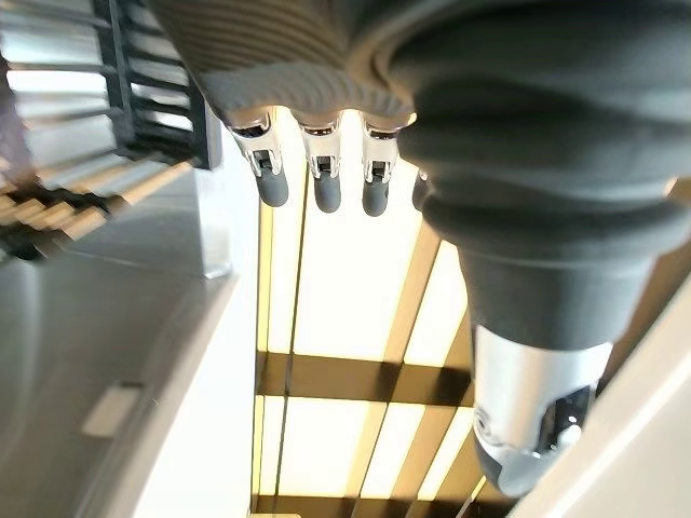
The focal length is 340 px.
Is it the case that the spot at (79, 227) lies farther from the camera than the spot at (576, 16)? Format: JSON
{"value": true}

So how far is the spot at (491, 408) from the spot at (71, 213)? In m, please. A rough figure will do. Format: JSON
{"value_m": 0.22}

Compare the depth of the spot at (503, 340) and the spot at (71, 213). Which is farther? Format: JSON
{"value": "spot at (71, 213)"}

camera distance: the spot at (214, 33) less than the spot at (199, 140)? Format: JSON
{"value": true}

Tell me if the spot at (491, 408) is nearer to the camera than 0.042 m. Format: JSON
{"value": false}

